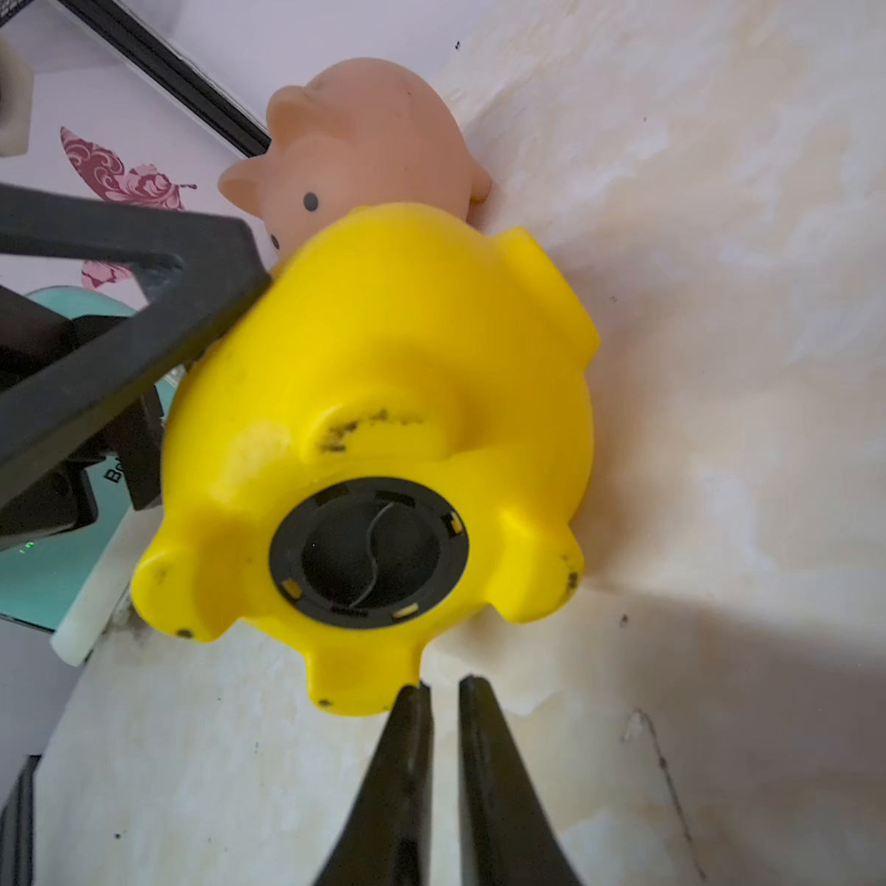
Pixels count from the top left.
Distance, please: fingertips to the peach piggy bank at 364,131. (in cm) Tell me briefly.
From the fingertips, the distance to the peach piggy bank at 364,131 comes to 21.7 centimeters.
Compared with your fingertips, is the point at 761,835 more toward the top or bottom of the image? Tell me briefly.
The point at 761,835 is nearer the bottom of the image than the fingertips.
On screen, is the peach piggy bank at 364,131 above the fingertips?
Yes.
